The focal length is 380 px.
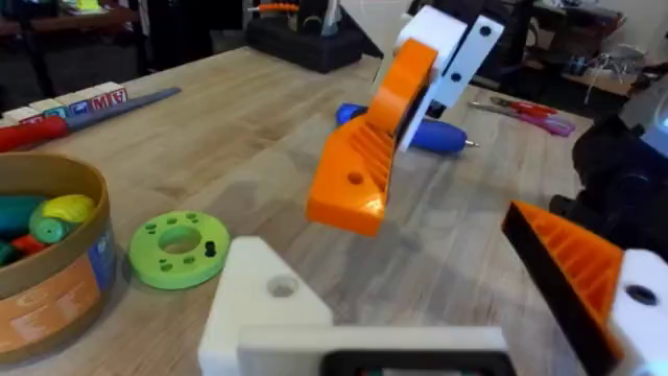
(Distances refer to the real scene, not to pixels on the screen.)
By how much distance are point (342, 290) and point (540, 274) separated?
0.232 metres

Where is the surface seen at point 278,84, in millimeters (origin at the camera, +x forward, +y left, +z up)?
(743, 104, 211)

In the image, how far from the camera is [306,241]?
1.321 ft

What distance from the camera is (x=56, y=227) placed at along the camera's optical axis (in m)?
0.233

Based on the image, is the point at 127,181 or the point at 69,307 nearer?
the point at 69,307

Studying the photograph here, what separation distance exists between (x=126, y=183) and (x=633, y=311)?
469 mm

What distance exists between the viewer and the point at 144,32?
257.0cm

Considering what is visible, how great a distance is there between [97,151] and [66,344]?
281mm

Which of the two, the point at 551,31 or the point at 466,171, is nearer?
the point at 466,171

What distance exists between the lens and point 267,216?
42.7cm

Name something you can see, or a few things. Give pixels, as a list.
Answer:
- holder [256,303]

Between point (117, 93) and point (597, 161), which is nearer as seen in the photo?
point (597, 161)

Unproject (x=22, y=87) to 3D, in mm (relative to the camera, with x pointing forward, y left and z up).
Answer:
(2459, 1999, 678)

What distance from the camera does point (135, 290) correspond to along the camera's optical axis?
0.327 m

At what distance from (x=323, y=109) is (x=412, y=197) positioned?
0.879 feet

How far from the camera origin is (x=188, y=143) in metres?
0.530

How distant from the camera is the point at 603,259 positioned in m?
0.126

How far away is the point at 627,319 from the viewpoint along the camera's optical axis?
0.342 ft
